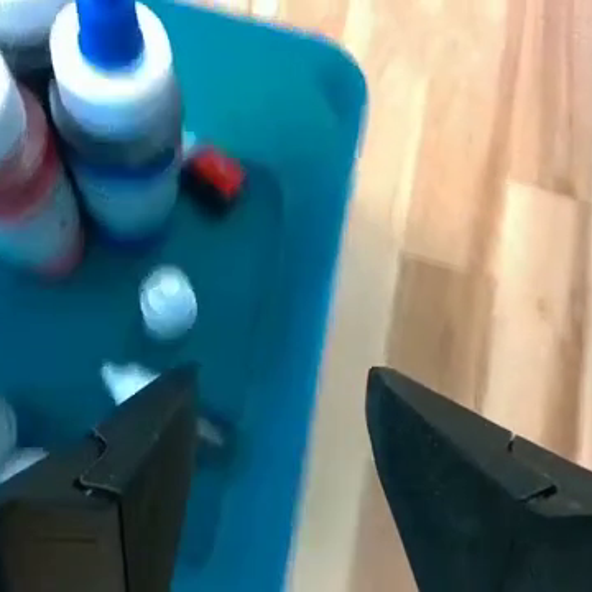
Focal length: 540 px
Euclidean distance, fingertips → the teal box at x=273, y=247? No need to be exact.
Distance is 113 mm.
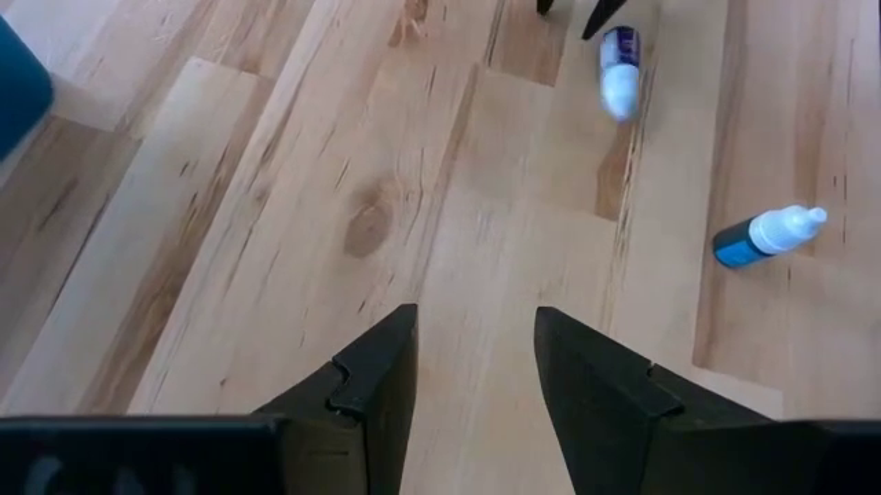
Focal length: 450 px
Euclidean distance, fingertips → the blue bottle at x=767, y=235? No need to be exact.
Distance is 148 mm.
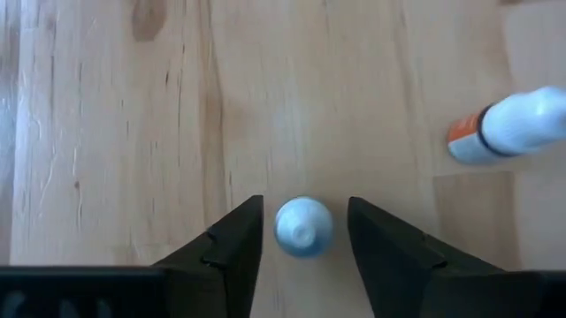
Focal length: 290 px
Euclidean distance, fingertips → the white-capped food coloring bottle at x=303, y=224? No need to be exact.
Distance is 35 mm.
